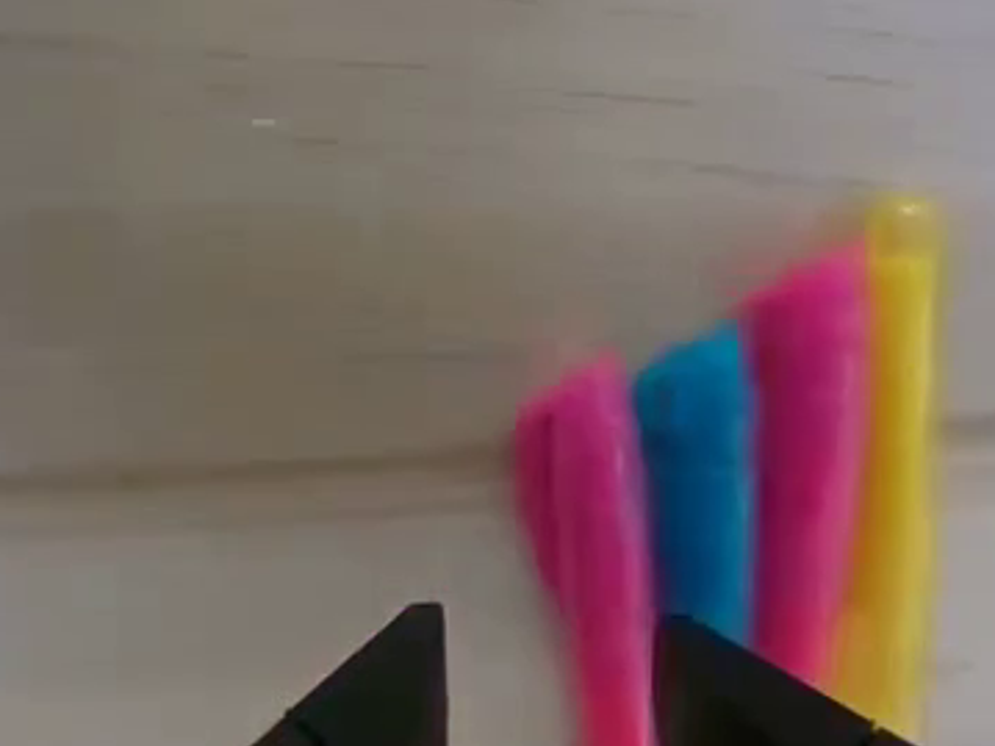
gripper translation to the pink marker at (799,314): Right 3.0 cm; up 3.8 cm; forward 1.6 cm
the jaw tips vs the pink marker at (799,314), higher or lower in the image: Lower
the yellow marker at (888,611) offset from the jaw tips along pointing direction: 1.8 cm
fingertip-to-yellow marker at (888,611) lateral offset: Right 4.8 cm
